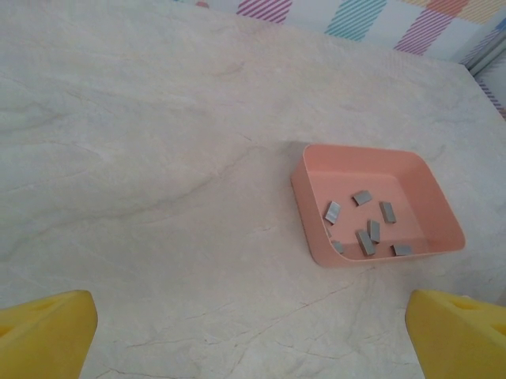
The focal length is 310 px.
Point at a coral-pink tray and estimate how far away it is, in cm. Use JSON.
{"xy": [411, 189], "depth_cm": 39.9}
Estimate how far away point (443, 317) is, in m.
0.08
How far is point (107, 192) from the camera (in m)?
0.28
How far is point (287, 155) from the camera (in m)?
0.37
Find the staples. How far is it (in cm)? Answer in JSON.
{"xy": [366, 241], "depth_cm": 33.8}
